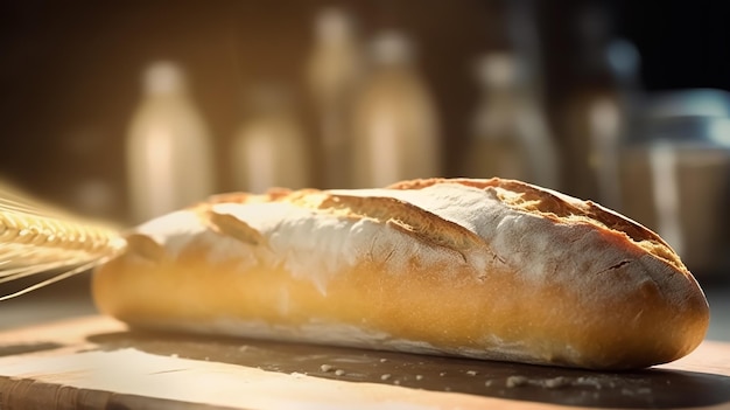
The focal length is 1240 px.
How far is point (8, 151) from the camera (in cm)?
150.7
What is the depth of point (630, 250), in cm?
95.3
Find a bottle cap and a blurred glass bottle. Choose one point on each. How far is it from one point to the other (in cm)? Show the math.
Bottle cap: at (165, 78), depth ≈ 152.3 cm
Blurred glass bottle: at (335, 90), depth ≈ 148.1 cm
Difference across the image ≈ 21.1 cm
Depth difference = 152.3 − 148.1 = 4.2 cm
Distance = √(difference across the image² + depth difference²) = √(21.1² + 4.2²) = 21.5 cm
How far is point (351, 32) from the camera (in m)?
1.479
